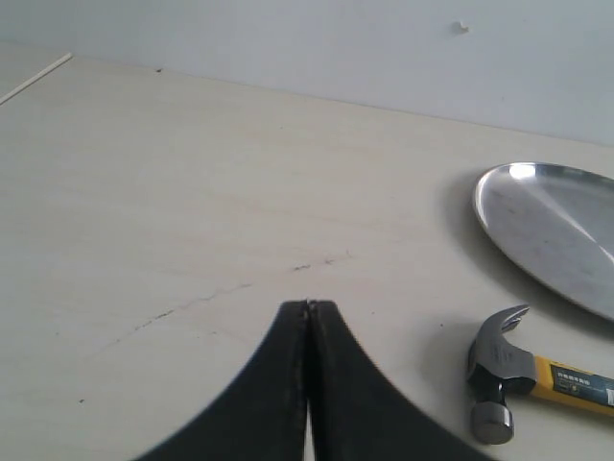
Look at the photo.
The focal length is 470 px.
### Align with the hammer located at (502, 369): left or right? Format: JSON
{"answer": "right"}

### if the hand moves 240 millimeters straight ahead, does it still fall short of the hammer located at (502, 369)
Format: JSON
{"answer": false}

